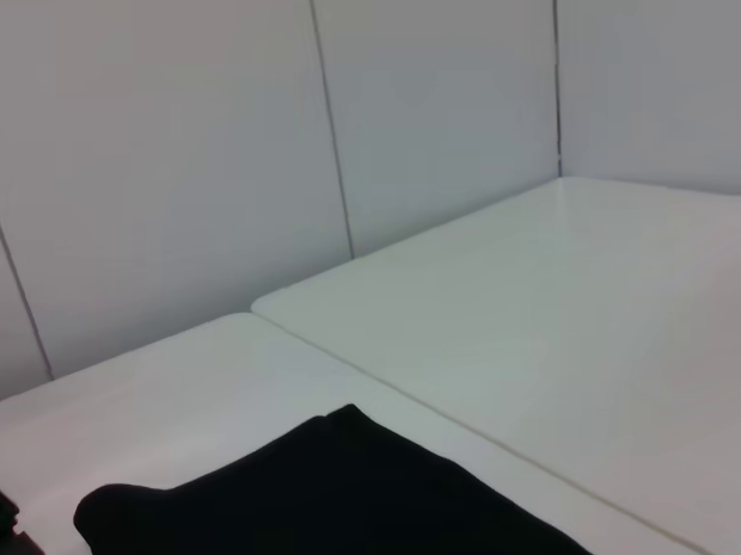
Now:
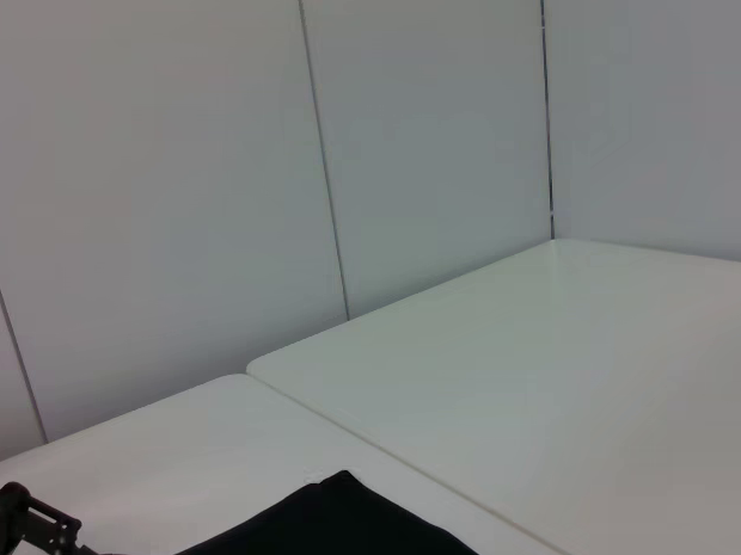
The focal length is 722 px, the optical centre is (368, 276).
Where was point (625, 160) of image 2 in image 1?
[636, 94]
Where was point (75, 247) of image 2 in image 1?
[74, 183]
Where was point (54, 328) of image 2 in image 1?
[55, 266]
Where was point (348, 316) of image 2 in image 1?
[352, 255]
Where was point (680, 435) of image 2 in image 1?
[689, 368]
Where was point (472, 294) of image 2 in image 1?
[478, 233]
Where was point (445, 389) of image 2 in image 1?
[451, 326]
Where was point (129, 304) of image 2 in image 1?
[131, 242]
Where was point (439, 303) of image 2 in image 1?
[444, 242]
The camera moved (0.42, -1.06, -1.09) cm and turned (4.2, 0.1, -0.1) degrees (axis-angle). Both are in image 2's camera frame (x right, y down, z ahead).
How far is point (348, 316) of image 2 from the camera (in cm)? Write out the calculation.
Match in image 1: (352, 255)
Lens distortion: small
Corrected for the turn = (352, 255) rotated by (-4.2, -0.1, 0.1) degrees = (351, 308)
Shift in y = 308 - 316 = -8 px, too small to triangulate
Depth: about 99.0 cm
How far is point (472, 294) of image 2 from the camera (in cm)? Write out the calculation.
Match in image 1: (478, 233)
Lens distortion: small
Corrected for the turn = (478, 233) rotated by (-4.2, -0.1, 0.1) degrees = (477, 286)
Shift in y = 286 - 294 = -8 px, too small to triangulate
Depth: about 98.7 cm
